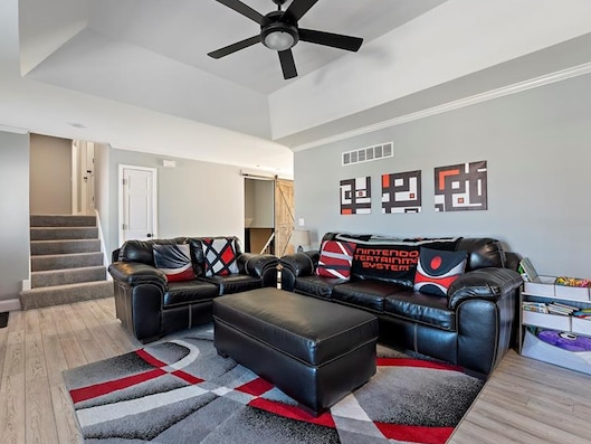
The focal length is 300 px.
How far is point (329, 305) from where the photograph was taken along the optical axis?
222 cm

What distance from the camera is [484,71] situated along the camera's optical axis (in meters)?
2.50

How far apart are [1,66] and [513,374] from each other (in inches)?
189

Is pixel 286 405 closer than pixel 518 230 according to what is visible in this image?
Yes

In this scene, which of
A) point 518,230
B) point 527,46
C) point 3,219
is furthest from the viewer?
point 3,219

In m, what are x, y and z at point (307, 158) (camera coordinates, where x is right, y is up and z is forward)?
(0.20, 1.06, 4.88)

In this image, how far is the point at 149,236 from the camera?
545 centimetres

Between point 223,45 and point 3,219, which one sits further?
point 3,219

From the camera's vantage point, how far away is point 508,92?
2.84 meters

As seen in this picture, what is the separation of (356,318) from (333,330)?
0.84 feet

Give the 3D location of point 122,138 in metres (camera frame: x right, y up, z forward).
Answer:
(-2.76, 1.34, 4.71)

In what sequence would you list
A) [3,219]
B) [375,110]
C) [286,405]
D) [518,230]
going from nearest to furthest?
[286,405], [518,230], [375,110], [3,219]

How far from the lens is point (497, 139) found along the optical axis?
293 centimetres

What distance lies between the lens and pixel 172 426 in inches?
64.0

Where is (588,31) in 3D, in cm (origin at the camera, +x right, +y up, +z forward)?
(202, 131, 202)

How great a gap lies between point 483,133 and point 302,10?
2.22 metres

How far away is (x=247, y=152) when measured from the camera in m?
5.72

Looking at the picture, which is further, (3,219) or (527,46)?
(3,219)

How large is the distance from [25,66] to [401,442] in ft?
13.0

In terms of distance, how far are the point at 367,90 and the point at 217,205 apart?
422cm

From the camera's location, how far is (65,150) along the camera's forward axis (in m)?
6.66

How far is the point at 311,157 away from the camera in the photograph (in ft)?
15.8

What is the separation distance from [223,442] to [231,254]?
241 cm
